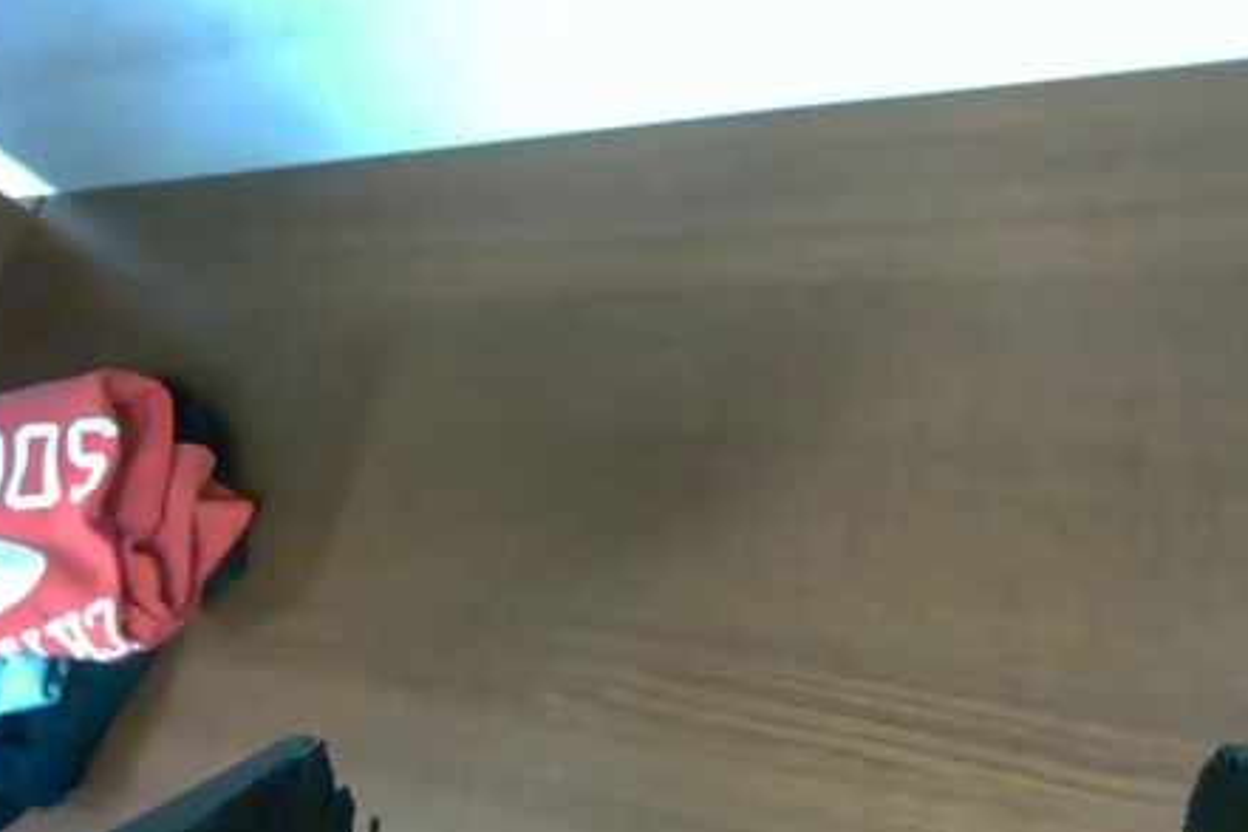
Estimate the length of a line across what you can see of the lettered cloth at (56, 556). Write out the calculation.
True size ~ 16.3 cm
Edges: (44, 387), (64, 655)
Size in the image = sqrt((64 - 44)**2 + (655 - 387)**2) = 269 px
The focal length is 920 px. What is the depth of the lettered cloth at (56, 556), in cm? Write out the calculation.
Distance = focal length * true size / size in the image = 920 * 16.3 / 269 = 55.7 cm
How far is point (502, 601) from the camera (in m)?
0.526
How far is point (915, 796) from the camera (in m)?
0.407
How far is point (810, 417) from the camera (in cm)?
51.5
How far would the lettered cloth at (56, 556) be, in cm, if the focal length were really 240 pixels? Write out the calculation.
Distance = focal length * true size / size in the image = 240 * 16.3 / 269 = 14.5 cm
